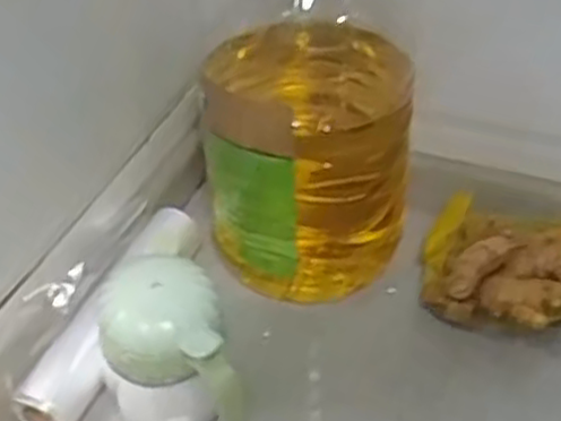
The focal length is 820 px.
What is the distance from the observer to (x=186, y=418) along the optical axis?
1.874 feet

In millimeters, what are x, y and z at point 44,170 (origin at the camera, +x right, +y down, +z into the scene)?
(-221, -38, 764)

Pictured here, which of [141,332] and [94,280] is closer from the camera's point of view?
[141,332]

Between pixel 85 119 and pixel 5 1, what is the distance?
12.3 centimetres

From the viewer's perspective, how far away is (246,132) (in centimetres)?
56.8

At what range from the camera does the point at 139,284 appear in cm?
51.9

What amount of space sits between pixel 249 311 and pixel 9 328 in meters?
0.205

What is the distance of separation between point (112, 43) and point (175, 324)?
0.280 m

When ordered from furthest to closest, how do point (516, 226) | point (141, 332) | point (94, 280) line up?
1. point (516, 226)
2. point (94, 280)
3. point (141, 332)

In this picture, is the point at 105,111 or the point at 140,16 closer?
the point at 140,16

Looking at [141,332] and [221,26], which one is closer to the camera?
[141,332]

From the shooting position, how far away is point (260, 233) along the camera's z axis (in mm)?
610

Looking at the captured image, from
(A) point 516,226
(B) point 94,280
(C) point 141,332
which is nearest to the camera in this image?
(C) point 141,332

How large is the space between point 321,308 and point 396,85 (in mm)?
192

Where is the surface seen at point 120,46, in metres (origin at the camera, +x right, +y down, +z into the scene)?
(-0.135, -0.138, 0.683)

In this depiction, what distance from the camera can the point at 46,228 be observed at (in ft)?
2.614

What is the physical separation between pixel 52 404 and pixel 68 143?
0.927 feet

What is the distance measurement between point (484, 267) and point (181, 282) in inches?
9.16

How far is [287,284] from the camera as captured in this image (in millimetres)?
638

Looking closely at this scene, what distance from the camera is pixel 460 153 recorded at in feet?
2.352

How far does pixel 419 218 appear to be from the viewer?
0.762m

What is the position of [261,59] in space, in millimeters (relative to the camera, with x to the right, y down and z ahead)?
(-14, -109, 585)

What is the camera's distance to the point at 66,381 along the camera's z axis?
0.542 meters
